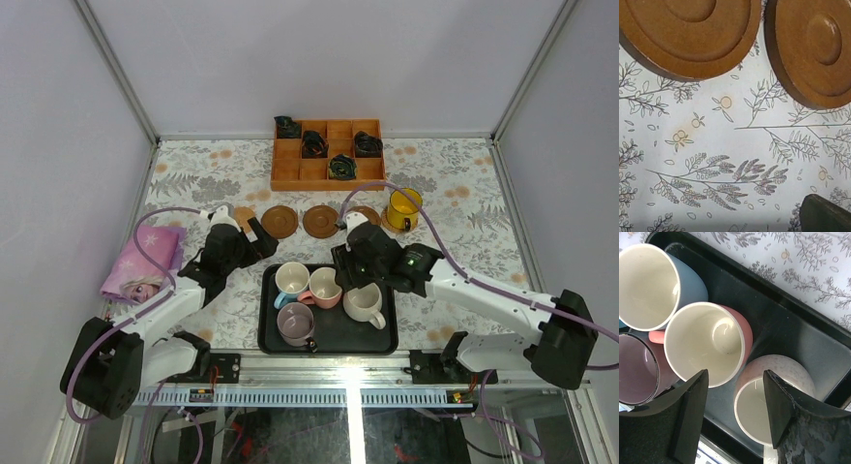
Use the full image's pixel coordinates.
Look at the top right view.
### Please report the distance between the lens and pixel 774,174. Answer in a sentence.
Measured from the camera, pixel 774,174 is 27.4 cm away.

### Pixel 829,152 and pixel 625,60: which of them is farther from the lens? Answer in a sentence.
Of pixel 829,152 and pixel 625,60, the one with the larger depth is pixel 829,152.

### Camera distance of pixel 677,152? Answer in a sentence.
The distance from the camera to pixel 677,152 is 22.7 cm.

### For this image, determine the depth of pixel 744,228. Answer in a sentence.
The distance between the lens and pixel 744,228 is 25.3 cm.

